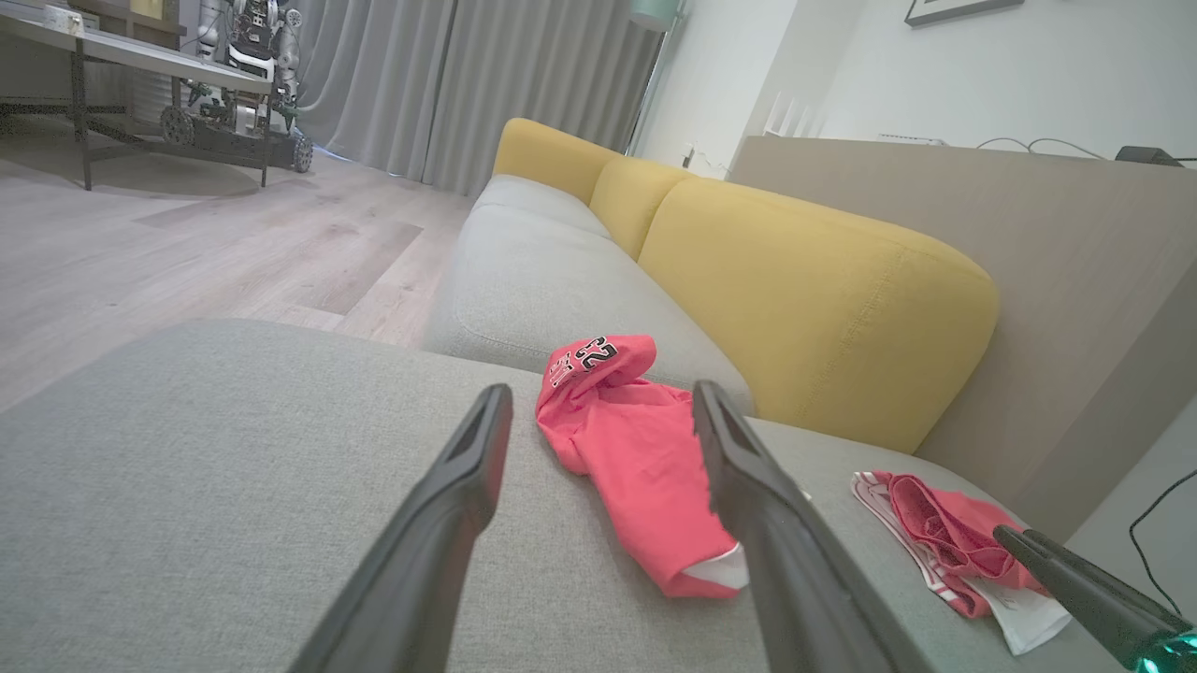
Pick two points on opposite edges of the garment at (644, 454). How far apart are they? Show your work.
Physical size ≈ 23.3 cm
Edges: (567, 346), (739, 587)
Size in the image = sqrt((739 - 567)^2 + (587 - 346)^2) = 296 px
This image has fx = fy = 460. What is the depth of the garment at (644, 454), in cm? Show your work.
Distance from the camera = focal length * physical size / size in the image = 460 * 23.3 / 296 = 36.2 cm
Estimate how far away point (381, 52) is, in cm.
315.1
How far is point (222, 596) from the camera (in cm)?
20.5
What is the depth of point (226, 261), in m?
1.302
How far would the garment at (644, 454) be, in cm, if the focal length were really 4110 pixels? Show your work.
Distance from the camera = focal length * physical size / size in the image = 4110 * 23.3 / 296 = 323.5 cm
